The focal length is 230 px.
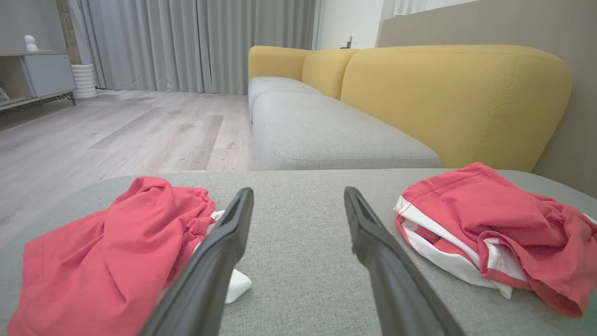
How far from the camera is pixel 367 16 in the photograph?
181.0cm

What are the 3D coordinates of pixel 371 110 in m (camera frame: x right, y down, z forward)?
(0.386, -0.367, 1.221)

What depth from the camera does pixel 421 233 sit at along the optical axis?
258 mm

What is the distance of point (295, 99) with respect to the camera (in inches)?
49.33

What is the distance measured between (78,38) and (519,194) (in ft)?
12.578

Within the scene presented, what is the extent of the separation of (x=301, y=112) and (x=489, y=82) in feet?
2.038

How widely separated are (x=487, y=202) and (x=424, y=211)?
0.071 m

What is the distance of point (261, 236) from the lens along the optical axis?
10.39 inches

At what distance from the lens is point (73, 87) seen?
2.080m

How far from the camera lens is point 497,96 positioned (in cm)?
61.7

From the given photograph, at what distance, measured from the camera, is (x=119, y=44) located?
9.267ft

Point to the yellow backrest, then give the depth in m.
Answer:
(457, 97), 0.719 m

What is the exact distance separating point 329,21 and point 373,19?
108.2cm

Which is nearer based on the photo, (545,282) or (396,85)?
(545,282)

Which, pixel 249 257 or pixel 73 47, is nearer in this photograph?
pixel 249 257

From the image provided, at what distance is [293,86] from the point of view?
186.0cm

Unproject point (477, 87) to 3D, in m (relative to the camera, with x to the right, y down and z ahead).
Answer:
(0.529, -0.269, 0.657)

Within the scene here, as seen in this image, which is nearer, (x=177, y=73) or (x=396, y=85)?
(x=396, y=85)
